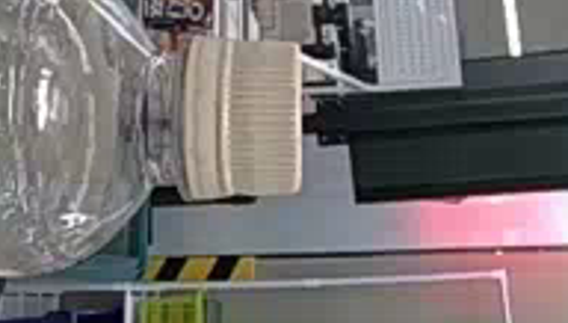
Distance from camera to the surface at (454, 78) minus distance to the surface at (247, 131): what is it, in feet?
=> 4.6 feet
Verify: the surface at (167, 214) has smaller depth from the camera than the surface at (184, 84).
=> no
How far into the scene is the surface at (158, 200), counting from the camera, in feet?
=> 6.1 feet
